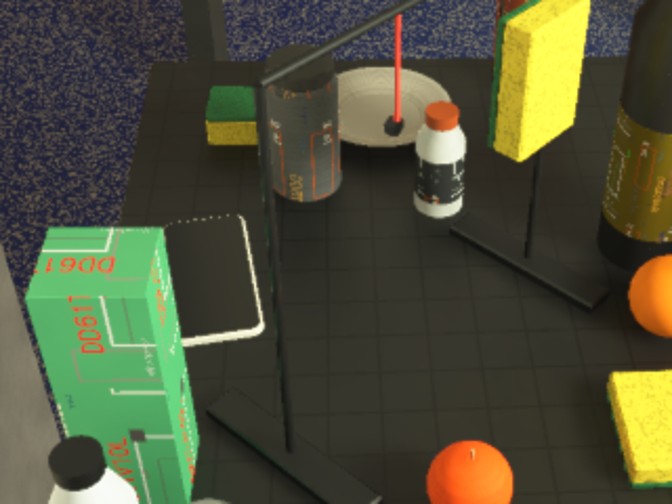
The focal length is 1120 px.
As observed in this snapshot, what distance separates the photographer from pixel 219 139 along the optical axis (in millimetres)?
1152

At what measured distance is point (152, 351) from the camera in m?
0.71

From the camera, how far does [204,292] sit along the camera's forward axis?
3.217 ft

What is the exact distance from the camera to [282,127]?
3.362ft
